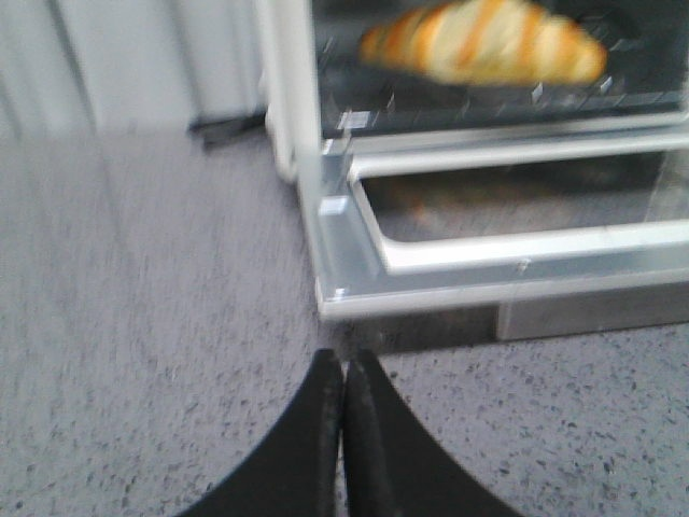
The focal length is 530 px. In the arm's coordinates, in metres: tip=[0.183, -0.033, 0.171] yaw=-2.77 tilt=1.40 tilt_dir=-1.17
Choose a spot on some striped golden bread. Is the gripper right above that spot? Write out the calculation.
Striped golden bread: pixel (469, 42)
Spot straight below the gripper: below the image
Offset right in the image ≈ 0.079 m
Offset up in the image ≈ 0.243 m
Image right, in the arm's axes = (cos(yaw), sin(yaw)) = (cos(-2.77), sin(-2.77)) = (-0.932, -0.363)
Image up, in the arm's axes = (-sin(yaw), cos(yaw)) = (0.363, -0.932)
Move = offset right × image right + offset up × image up = 0.079 × (-0.932, -0.363) + 0.243 × (0.363, -0.932) = (0.015, -0.255) m
New position = tip + move = (0.183, -0.033) + (0.015, -0.255) = (0.198, -0.288) m
Distance to move = √(0.015² + (-0.255)²) = 0.255 m
Lined up (within 0.02 m)? 0.255 ≥ 0.02, so no
